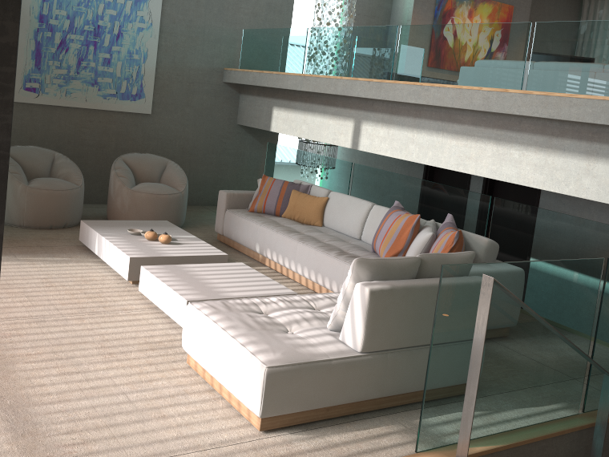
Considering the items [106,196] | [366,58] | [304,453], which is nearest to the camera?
[304,453]

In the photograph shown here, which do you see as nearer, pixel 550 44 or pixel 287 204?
pixel 550 44

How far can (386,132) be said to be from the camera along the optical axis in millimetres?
7324

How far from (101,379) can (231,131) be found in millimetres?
6363

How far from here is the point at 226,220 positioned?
7.70 metres

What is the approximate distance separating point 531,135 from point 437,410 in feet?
9.61

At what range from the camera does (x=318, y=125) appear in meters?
8.36

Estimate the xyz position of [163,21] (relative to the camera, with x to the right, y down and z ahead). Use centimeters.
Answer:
(-187, -273, 915)

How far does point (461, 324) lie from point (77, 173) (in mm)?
5552

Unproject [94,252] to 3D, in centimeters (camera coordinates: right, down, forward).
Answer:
(-194, 22, 660)

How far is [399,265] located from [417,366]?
1.92 feet

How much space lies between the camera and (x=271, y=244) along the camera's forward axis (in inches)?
272

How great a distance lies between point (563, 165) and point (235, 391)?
10.7 feet

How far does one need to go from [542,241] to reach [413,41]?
89.5 inches

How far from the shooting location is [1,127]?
2.45 metres

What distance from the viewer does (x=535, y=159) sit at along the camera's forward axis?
5761 millimetres

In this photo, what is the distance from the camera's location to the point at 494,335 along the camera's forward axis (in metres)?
3.85

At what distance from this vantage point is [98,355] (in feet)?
14.5

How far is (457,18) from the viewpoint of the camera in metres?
11.2

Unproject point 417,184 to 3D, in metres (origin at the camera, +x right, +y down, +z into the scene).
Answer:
(1.23, -0.49, 7.69)

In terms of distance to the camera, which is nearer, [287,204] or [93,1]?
[287,204]

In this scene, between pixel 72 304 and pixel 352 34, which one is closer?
pixel 72 304

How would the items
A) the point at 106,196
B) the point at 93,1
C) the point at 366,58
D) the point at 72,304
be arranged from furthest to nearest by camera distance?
the point at 106,196
the point at 93,1
the point at 366,58
the point at 72,304
